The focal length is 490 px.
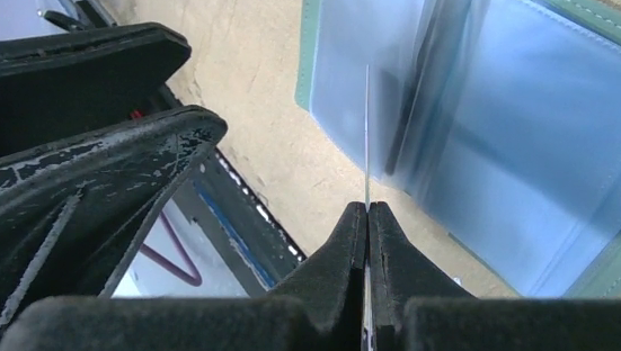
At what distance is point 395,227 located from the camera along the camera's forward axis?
0.384 ft

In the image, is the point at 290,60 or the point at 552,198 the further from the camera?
the point at 290,60

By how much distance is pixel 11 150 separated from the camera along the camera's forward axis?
14.4 centimetres

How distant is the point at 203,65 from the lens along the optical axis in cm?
33.5

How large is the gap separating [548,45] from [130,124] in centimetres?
11.0

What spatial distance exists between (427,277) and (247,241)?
1.019 feet

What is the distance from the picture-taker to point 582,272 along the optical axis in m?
0.146

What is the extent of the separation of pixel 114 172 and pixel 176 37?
45 millimetres

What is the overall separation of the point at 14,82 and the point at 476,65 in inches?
4.97

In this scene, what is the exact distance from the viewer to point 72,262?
13.8 cm

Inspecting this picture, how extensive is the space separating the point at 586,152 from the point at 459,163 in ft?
0.155

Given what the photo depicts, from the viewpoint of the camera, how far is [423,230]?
0.692 feet

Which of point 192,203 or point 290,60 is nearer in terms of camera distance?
point 290,60

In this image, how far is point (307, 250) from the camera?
317 mm

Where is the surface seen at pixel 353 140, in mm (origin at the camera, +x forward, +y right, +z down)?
(209, 19, -15)

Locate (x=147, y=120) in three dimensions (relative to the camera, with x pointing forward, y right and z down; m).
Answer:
(0.119, -0.037, -0.013)

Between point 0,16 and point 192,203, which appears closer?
point 192,203

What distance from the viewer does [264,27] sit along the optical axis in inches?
10.03

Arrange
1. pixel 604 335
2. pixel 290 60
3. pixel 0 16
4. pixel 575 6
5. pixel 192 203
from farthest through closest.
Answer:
1. pixel 0 16
2. pixel 192 203
3. pixel 290 60
4. pixel 575 6
5. pixel 604 335

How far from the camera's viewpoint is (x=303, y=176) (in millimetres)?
281

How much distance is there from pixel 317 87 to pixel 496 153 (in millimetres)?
89

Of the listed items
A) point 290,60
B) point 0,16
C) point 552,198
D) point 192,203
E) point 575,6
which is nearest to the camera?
point 575,6

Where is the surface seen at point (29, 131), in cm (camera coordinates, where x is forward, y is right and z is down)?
(14.2, -7.5, -1.2)
